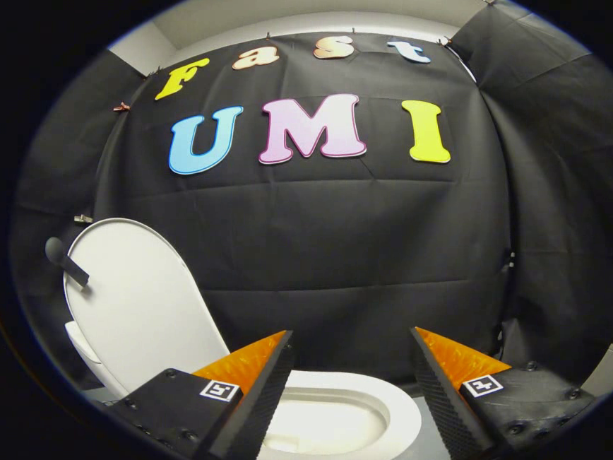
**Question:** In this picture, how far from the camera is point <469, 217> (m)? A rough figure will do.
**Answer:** That's 0.68 meters.

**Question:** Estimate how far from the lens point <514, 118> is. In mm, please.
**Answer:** The camera is 534 millimeters from point <514, 118>.

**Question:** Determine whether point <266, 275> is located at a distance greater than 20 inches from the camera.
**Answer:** yes

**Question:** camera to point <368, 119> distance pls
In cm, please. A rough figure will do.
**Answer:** Close to 71 centimeters.

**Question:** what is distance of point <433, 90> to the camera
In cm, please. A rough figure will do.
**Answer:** About 69 centimeters.

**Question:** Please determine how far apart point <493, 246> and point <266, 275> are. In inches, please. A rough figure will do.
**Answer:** I'd say 34 inches.

